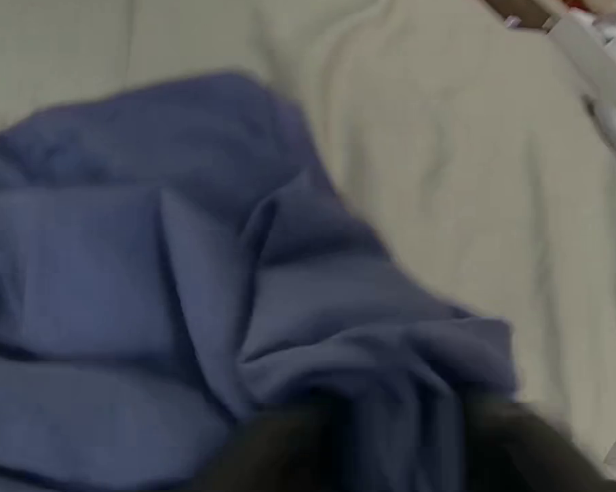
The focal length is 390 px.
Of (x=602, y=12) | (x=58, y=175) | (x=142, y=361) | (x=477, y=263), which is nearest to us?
(x=142, y=361)

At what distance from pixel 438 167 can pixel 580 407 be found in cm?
19.2

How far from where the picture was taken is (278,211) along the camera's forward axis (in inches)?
6.89

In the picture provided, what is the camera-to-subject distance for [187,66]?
0.224m

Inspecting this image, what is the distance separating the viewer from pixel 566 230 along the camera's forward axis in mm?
262

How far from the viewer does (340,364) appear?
11.0 cm

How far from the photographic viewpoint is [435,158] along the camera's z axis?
250 millimetres

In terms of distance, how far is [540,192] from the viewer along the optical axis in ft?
0.890

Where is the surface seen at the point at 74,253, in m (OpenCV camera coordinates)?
(-0.098, 0.004, 0.145)

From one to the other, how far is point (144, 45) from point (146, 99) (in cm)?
6.4

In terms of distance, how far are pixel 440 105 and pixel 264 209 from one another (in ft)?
0.615

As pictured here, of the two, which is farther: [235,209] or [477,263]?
[477,263]

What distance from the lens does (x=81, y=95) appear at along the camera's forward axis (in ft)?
0.638

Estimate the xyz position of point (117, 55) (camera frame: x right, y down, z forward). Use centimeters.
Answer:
(-12.8, -11.7, 21.3)

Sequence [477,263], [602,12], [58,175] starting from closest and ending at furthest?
[58,175] < [477,263] < [602,12]

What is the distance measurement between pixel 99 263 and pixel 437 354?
0.133m

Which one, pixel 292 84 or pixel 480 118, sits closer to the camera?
pixel 292 84

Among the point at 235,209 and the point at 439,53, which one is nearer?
the point at 235,209

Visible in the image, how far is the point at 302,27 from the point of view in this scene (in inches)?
10.69

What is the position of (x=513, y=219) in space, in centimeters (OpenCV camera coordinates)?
(14.6, -1.9, 24.7)

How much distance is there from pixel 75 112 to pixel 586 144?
1.522 feet

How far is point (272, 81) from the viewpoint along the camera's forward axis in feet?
0.775

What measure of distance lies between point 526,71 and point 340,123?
0.959 ft
